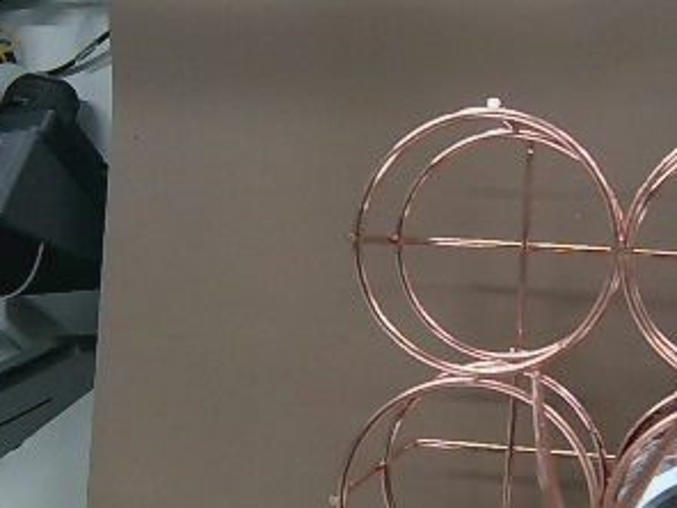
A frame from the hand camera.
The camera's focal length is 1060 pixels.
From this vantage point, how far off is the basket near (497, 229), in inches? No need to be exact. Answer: roughly 19 inches
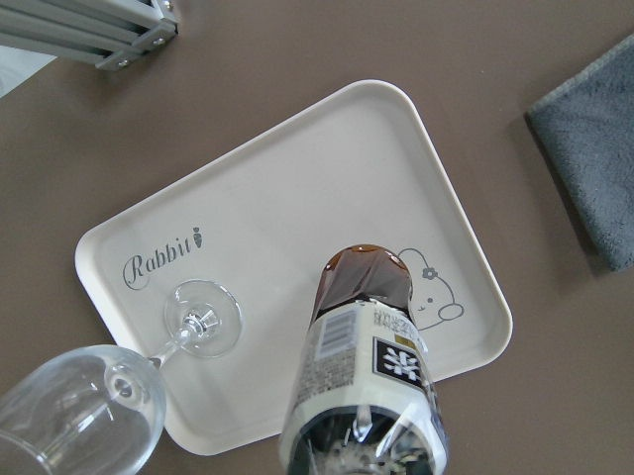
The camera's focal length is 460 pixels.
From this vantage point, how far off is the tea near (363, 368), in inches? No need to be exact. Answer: roughly 6 inches
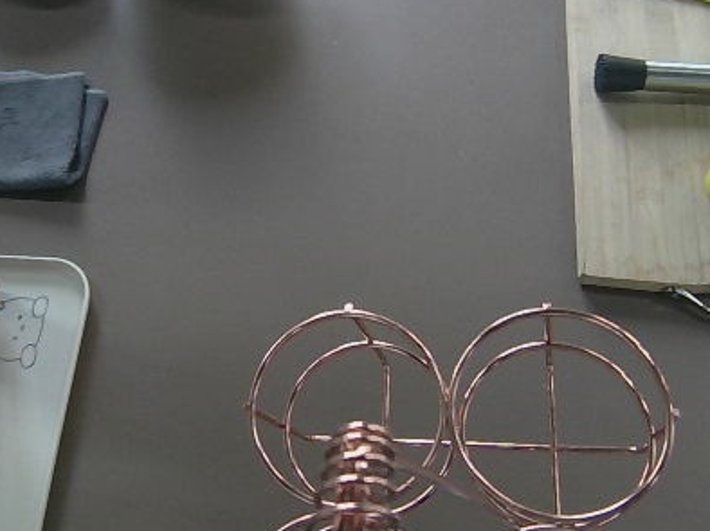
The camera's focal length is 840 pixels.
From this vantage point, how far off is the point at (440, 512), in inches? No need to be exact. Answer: roughly 23 inches
